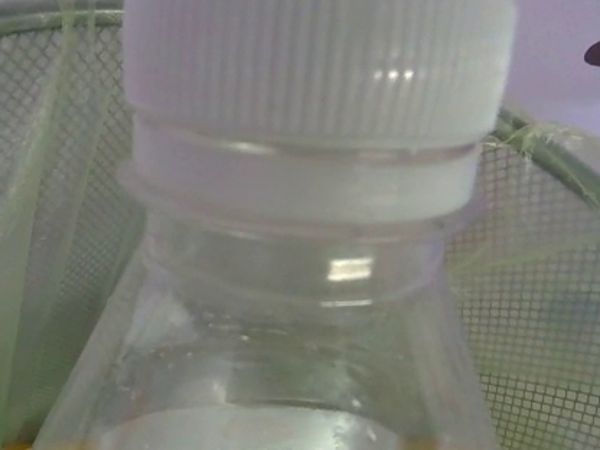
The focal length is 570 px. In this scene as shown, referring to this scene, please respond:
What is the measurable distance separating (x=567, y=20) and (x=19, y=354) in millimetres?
304

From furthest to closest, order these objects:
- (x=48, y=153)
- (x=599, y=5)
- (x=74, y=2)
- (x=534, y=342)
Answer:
(x=599, y=5) → (x=534, y=342) → (x=48, y=153) → (x=74, y=2)

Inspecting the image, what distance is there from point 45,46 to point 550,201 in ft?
0.505

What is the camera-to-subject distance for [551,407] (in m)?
0.191

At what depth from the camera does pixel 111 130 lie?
0.171 m

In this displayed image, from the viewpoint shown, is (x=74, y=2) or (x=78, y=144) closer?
(x=74, y=2)

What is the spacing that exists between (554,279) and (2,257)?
17.9 cm

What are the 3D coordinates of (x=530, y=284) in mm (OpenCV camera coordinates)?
(74, 20, 192)

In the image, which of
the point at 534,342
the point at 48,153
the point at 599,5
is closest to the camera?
the point at 48,153

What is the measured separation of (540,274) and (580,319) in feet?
0.058

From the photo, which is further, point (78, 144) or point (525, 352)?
point (525, 352)

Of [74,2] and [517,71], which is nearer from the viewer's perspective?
[74,2]

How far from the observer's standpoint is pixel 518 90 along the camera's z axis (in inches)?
13.16

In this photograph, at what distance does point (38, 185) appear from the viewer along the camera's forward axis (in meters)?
0.169

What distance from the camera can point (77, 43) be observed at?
148 millimetres

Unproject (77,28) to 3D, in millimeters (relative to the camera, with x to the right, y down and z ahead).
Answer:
(-58, -52, 145)

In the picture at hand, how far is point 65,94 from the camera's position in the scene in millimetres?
155

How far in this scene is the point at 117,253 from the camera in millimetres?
212

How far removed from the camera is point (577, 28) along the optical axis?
309 mm

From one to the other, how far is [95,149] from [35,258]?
49 mm

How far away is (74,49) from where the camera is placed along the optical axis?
14.8cm

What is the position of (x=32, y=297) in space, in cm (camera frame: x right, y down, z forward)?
(-10.1, 2.7, 20.3)

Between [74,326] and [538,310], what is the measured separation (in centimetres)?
17.8
